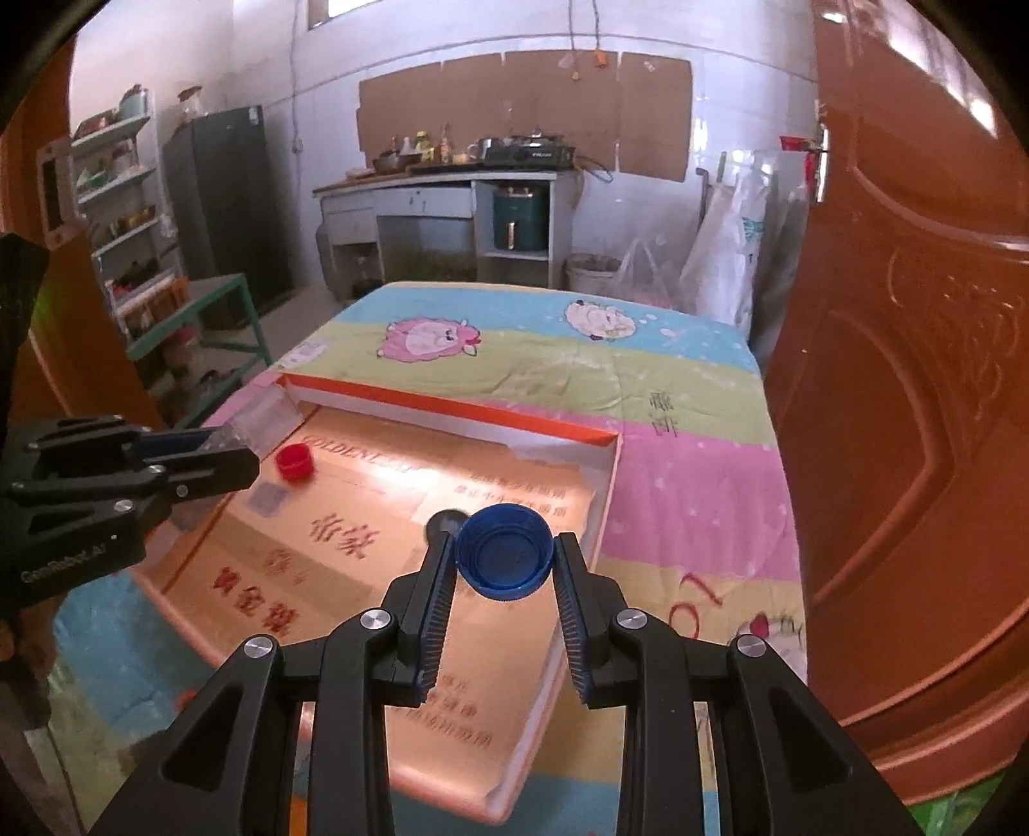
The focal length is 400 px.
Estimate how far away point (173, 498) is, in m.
0.107
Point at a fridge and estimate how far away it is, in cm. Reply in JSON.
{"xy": [230, 181], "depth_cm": 159.8}
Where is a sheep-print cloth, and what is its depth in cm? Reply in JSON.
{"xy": [698, 546], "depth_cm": 22.2}
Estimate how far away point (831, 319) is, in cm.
52.6
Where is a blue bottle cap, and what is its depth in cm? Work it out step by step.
Location: (505, 544)
Opposite edges: (504, 503), (504, 600)
Size in pixels = 600 - 503 = 97 px
Actual size ≈ 3.0 cm
Distance from the camera = focal length × actual size / size in pixels = 400 × 3.0 / 97 = 12.4 cm
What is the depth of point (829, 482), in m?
0.499
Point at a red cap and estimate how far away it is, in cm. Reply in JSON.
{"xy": [294, 462], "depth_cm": 27.1}
